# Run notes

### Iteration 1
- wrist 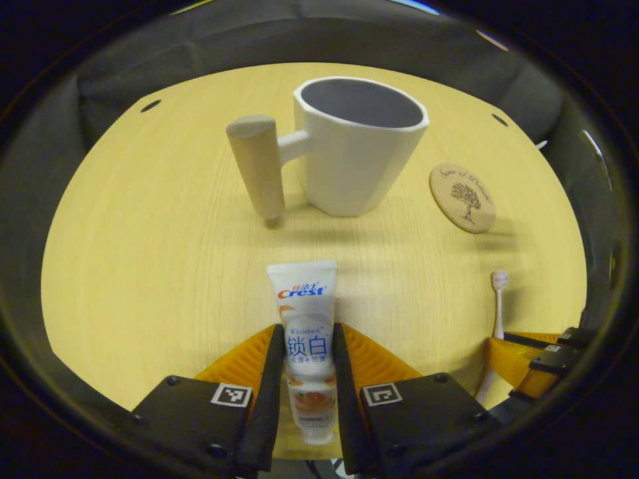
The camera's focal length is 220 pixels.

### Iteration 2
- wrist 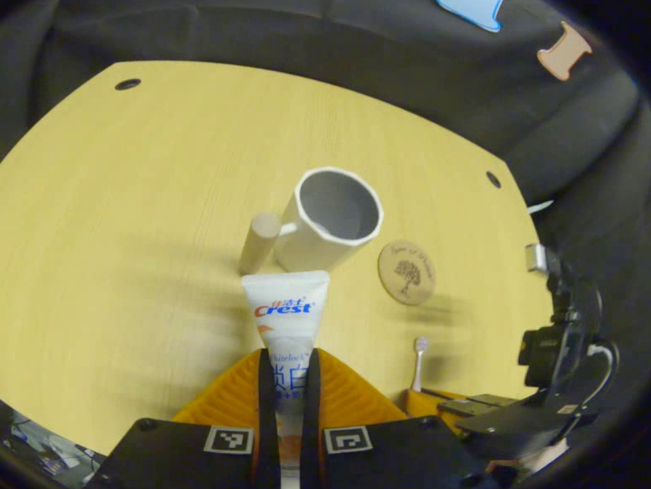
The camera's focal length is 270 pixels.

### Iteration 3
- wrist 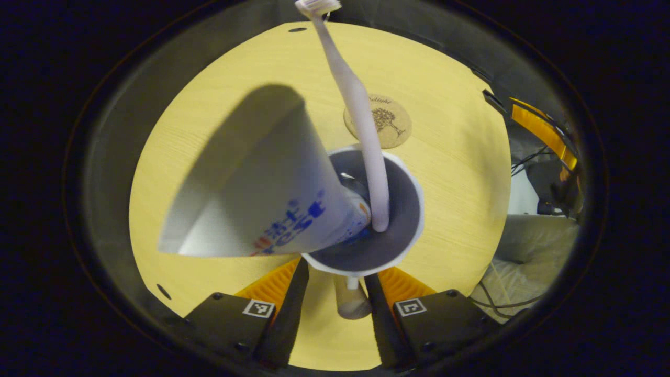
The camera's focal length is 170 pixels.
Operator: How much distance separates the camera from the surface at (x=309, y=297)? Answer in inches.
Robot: roughly 6 inches
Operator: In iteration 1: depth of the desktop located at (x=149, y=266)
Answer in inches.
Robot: roughly 7 inches
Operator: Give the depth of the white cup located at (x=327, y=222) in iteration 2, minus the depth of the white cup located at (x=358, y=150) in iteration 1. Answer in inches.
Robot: 9 inches
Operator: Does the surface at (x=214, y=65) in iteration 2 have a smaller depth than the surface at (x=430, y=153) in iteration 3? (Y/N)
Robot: N
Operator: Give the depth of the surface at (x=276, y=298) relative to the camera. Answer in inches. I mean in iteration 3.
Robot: roughly 3 inches
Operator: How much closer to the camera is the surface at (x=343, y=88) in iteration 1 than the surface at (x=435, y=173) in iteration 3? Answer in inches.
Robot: 2 inches
